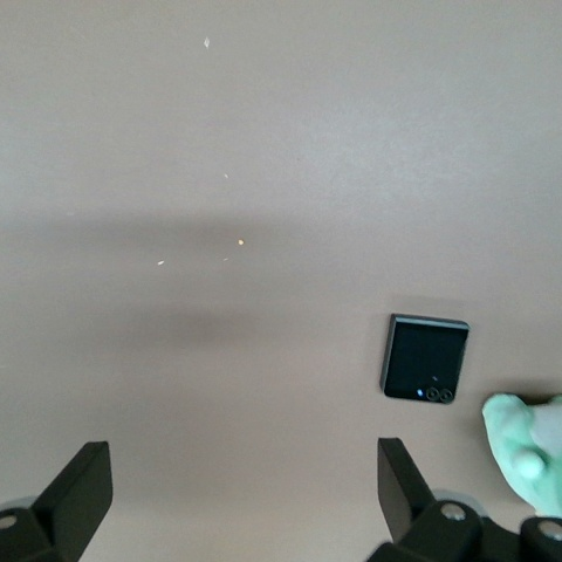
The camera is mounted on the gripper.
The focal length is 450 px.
distance left right from fingers to the phone at <426, 360>, in inches? Answer: Right 6.3 inches.
how far in front of the tool tip is the phone at <426, 360>, along the approach
In inches, please. Answer: 10.5 inches.
